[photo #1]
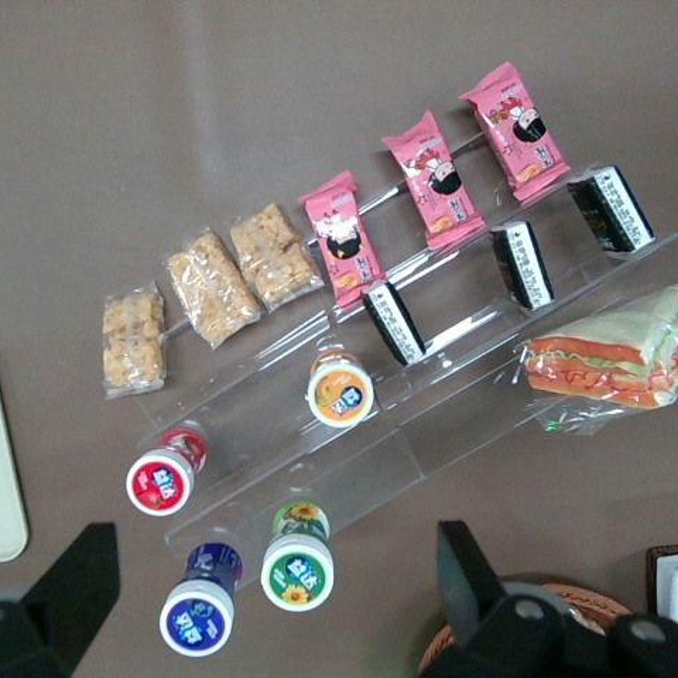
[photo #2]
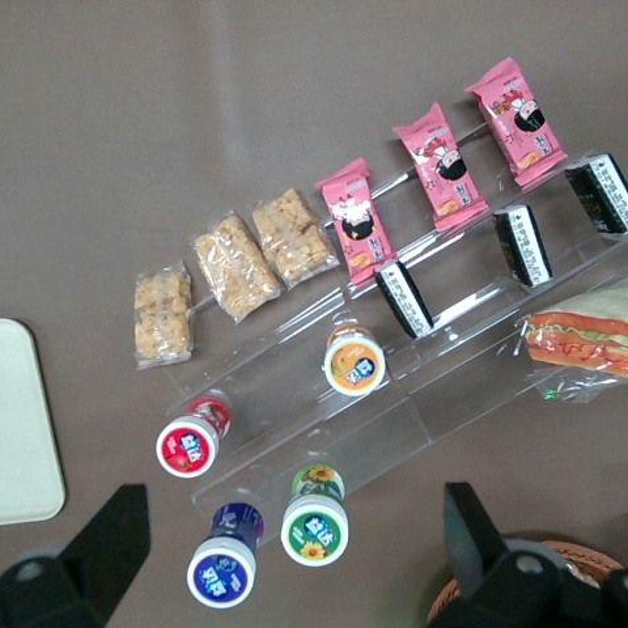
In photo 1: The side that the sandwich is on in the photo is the right.
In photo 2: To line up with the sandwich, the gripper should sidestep right.
